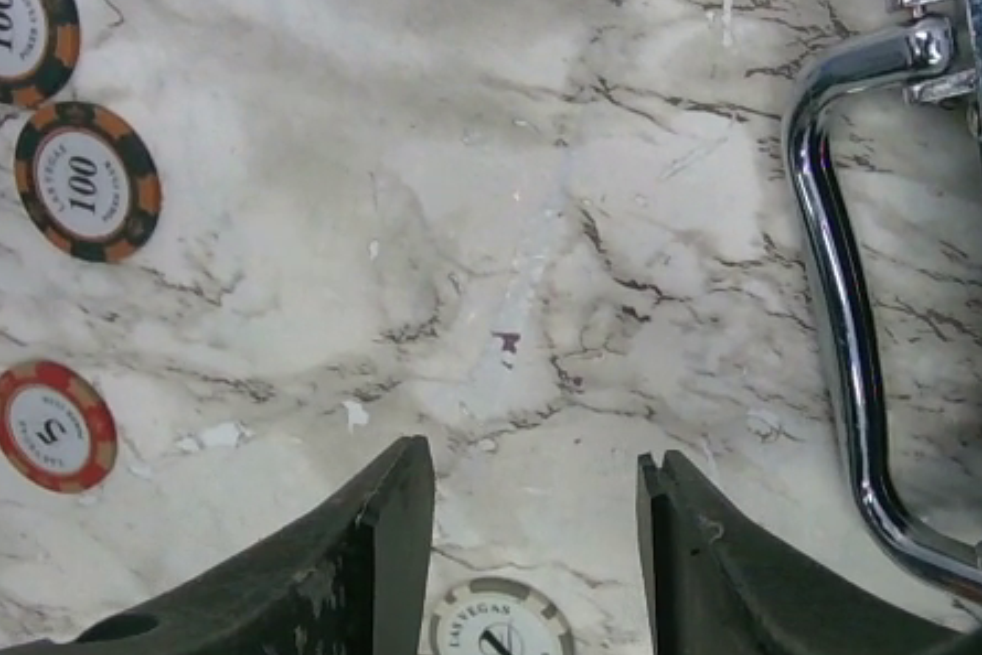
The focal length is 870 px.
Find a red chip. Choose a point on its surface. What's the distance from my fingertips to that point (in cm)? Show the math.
Where the fingertips would meet: at (537, 472), depth ≈ 14.9 cm
Red chip: at (51, 424), depth ≈ 24.1 cm
Forward = object depth − fingertip depth = 24.1 − 14.9 = 9.2 cm
Right of the fingertips ≈ -14.0 cm
Down from the fingertips ≈ -0.1 cm
Distance = √(forward² + right² + down²) = √(9.2² + (-14.0)² + (-0.1)²) = 16.8 cm
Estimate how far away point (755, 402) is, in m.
0.197
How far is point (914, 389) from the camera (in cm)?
18.8
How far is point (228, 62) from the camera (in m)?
0.198
